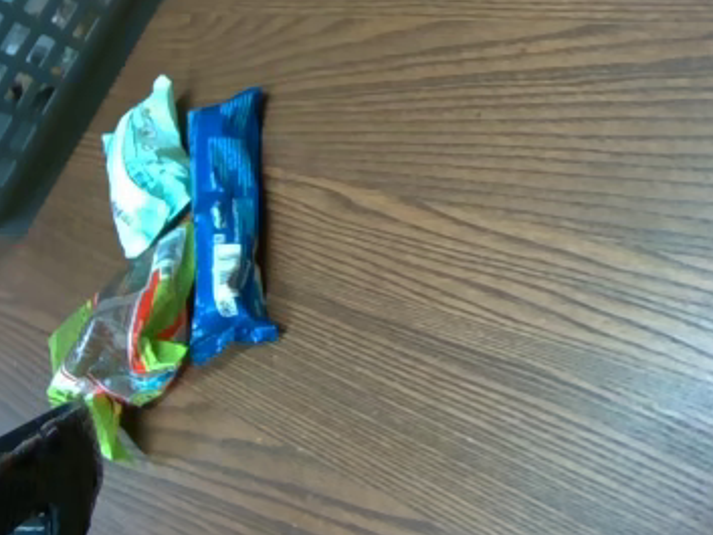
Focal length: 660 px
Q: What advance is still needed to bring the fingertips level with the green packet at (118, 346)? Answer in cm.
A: 26.7 cm
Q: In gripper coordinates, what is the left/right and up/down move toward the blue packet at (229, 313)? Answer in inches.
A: 4.4 in left, then 6.3 in down
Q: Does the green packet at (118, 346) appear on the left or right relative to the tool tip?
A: left
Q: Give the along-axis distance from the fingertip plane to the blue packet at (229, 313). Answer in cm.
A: 26.4 cm
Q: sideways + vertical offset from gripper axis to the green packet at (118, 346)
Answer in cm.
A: 18.8 cm left, then 18.6 cm down
